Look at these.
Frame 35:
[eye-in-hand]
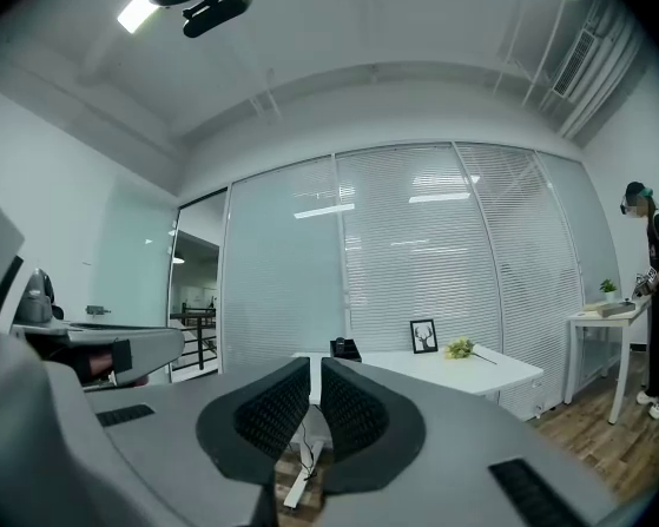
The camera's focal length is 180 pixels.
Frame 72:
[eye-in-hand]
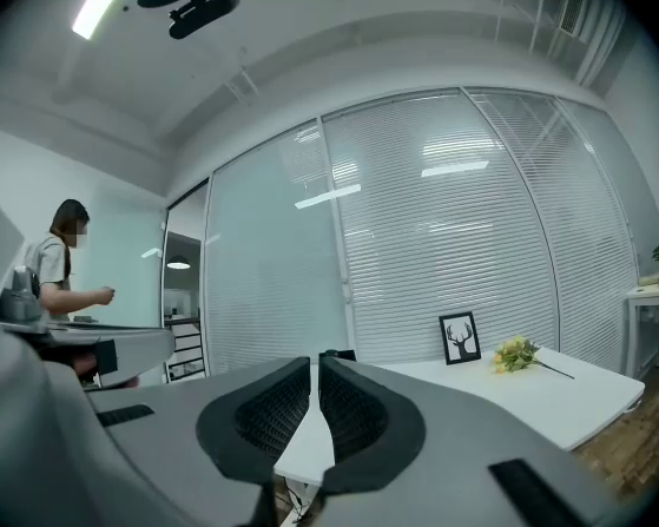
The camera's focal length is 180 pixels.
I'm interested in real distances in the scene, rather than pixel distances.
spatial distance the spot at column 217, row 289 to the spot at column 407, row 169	1.46m
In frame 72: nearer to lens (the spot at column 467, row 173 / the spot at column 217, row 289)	The spot at column 467, row 173
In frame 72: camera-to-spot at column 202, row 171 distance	1.54m
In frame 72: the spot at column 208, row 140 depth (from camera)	1.66m
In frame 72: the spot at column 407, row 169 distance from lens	0.89m
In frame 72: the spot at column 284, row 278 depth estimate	1.00m
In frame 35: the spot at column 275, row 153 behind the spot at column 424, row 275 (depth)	0.52m
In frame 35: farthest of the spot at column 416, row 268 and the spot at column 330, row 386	The spot at column 416, row 268
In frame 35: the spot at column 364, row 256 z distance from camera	1.25m
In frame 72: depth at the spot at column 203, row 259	1.26m
